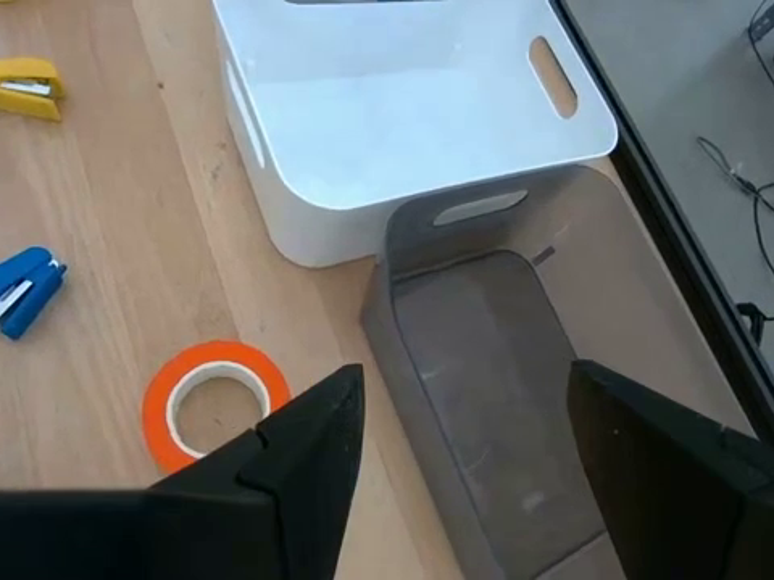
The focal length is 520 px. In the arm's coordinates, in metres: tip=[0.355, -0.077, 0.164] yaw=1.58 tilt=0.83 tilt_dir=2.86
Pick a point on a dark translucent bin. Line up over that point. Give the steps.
Dark translucent bin: pixel (486, 371)
Spot straight below the gripper: (332, 467)
Error right in the picture ≈ 0.086 m
Error up in the picture ≈ 0.057 m
Picture right, in the arm's axes = (cos(yaw), sin(yaw)) = (cos(1.58), sin(1.58)) = (-0.009, 1.000)
Picture up, in the arm's axes = (-sin(yaw), cos(yaw)) = (-1.000, -0.009)
Move = error right * picture right + error up * picture up = 0.086 * (-0.009, 1.000) + 0.057 * (-1.000, -0.009) = (-0.058, 0.085) m
New position = tip + move = (0.355, -0.077) + (-0.058, 0.085) = (0.297, 0.008) m
Distance to move = sqrt((-0.058)^2 + 0.085^2) = 0.103 m
Lined up before the move (within 0.02 m)? 0.103 >= 0.02, so no
